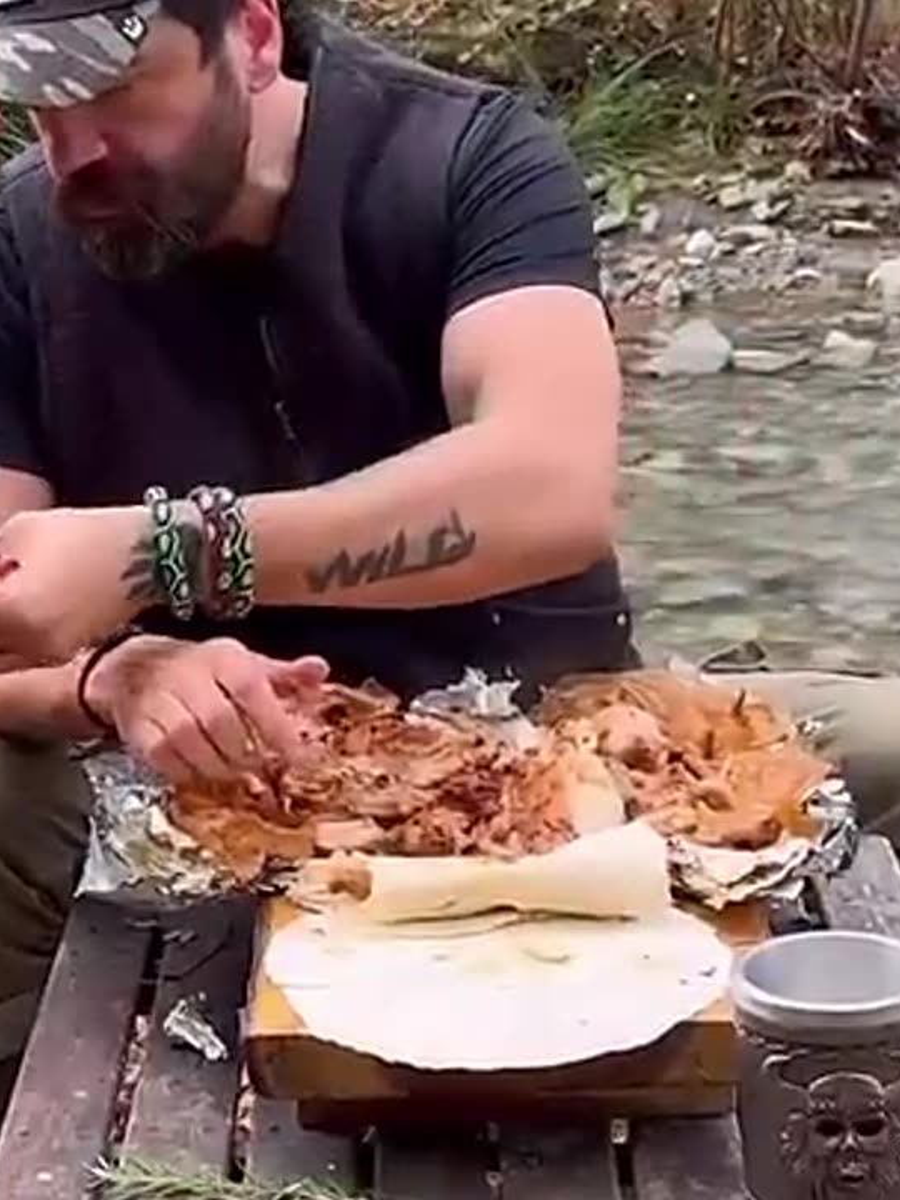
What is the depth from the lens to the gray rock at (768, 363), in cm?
741.4
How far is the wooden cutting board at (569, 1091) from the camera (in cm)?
219.1
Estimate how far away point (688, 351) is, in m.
7.50
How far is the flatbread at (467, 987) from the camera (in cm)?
225.4
